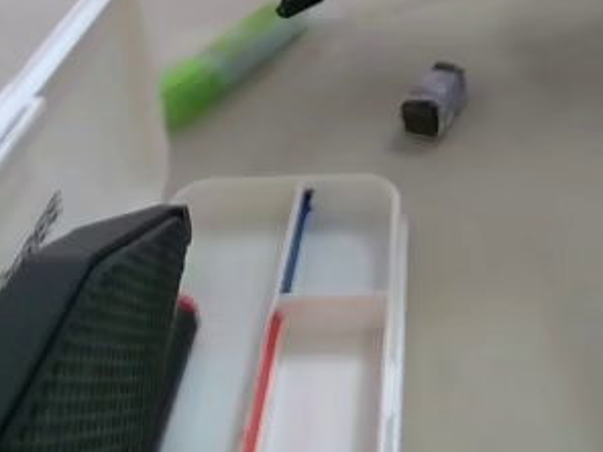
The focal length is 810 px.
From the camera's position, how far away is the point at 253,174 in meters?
0.342

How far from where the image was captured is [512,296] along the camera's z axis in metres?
0.267

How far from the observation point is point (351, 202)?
316mm

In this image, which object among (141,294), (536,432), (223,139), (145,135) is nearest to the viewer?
(141,294)

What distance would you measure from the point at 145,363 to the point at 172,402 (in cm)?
17.2

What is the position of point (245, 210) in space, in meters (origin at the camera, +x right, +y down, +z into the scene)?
(-0.021, -0.006, 0.321)

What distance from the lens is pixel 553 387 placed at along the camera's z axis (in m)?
0.236

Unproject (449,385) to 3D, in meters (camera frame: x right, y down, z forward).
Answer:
(0.045, 0.049, 0.245)

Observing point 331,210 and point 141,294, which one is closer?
point 141,294

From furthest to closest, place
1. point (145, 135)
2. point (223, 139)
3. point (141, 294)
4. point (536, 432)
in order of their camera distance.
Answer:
point (223, 139), point (145, 135), point (536, 432), point (141, 294)

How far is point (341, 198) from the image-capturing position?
31.7 centimetres

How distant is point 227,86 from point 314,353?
16.9cm

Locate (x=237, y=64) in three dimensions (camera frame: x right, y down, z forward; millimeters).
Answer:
(-30, -78, 391)

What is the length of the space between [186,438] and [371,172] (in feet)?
0.441

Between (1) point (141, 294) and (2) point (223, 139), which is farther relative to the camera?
(2) point (223, 139)

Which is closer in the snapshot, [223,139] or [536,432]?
[536,432]

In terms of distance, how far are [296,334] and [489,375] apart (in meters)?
0.065

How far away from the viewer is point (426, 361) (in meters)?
0.253

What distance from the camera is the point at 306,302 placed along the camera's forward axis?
270 millimetres

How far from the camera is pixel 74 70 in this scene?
8.95 inches

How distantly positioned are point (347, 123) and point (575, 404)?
175mm

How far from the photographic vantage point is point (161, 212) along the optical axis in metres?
0.101

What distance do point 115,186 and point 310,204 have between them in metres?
0.080
